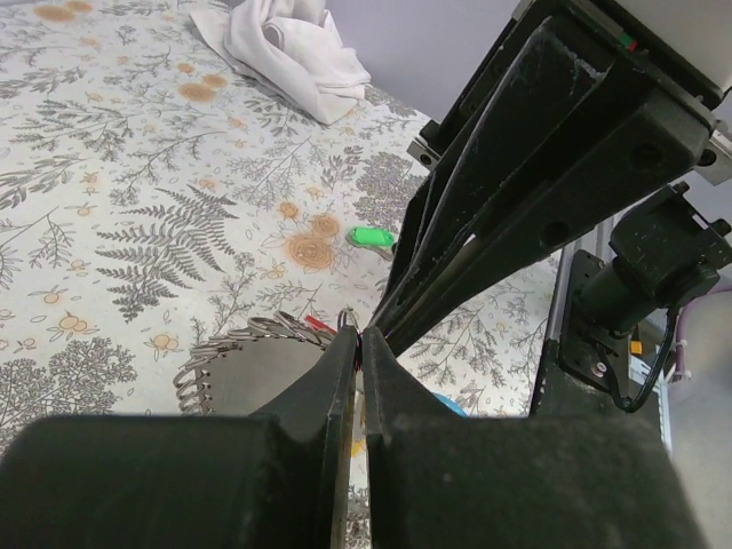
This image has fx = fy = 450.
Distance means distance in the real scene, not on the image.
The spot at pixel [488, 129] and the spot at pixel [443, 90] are 24.7 inches apart.
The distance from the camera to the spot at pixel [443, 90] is 27.5 inches.
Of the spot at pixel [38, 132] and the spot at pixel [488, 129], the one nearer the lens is the spot at pixel [488, 129].
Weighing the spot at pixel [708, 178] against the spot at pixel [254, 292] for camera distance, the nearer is the spot at pixel [708, 178].
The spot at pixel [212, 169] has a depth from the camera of 17.1 inches.
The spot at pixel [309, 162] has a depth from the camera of 19.5 inches.
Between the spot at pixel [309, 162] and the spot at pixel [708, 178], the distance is 16.3 inches.
